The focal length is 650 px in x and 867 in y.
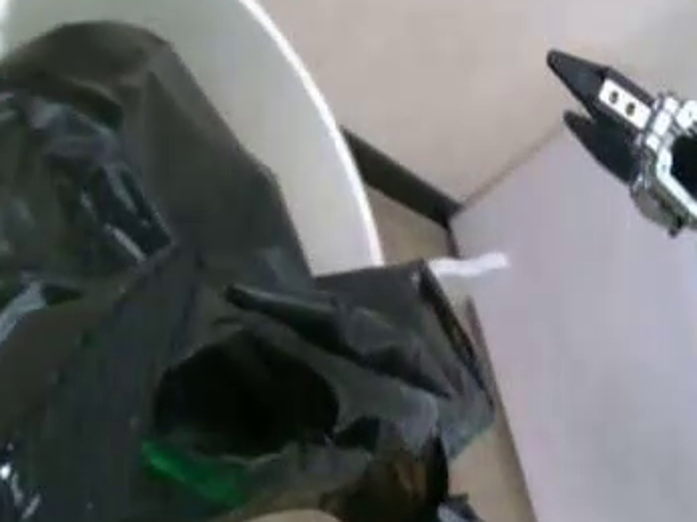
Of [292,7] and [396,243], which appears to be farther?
[396,243]

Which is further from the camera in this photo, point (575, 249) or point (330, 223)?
point (575, 249)

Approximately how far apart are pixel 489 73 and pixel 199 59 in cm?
64.1

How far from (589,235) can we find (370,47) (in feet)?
1.522

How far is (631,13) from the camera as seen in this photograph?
0.972m

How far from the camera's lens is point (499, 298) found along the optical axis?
3.839ft

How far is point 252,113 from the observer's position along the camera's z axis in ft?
1.526

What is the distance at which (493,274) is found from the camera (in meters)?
1.185

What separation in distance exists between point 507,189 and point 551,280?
16.0cm

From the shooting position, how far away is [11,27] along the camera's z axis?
0.300m

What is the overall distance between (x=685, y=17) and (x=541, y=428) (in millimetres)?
567

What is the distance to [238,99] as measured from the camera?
1.514 feet

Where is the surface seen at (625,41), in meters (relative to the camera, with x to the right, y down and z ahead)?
(0.457, -0.271, 1.026)

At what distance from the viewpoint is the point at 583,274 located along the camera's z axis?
42.17 inches

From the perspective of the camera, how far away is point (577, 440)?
1041mm

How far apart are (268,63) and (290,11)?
1.219ft

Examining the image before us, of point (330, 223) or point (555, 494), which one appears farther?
point (555, 494)

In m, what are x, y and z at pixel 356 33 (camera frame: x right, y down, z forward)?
(0.014, -0.226, 0.855)

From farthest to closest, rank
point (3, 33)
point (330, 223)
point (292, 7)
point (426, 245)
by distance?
point (426, 245)
point (292, 7)
point (330, 223)
point (3, 33)

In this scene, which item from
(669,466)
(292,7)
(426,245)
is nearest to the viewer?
(292,7)

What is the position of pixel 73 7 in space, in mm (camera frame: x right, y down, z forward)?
(-151, -105, 368)

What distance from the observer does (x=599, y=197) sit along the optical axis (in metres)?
1.070

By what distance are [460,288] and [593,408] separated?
0.290 m
